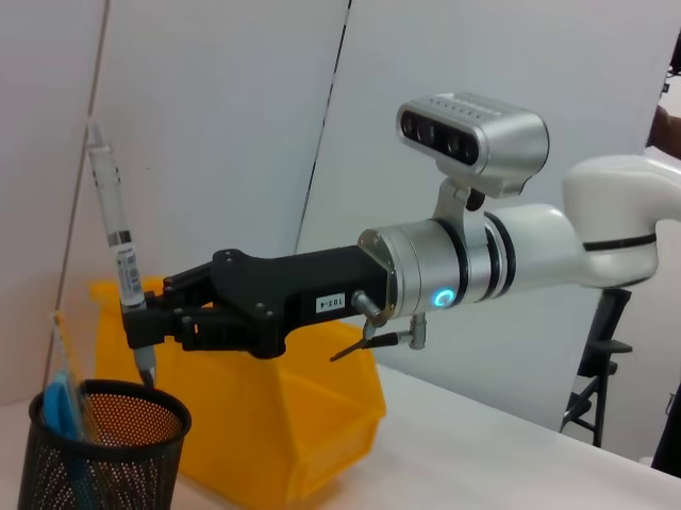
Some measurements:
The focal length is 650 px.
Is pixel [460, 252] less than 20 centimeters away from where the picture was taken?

Nope.

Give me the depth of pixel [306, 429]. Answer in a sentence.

That's 56.6 centimeters.

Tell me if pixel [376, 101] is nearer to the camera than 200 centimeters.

Yep.

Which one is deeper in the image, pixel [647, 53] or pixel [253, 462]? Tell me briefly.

Pixel [647, 53], by depth.

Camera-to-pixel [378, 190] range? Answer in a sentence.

It's 87.5 centimeters away.

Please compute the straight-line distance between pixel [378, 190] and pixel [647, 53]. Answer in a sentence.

They're about 35.7 centimeters apart.

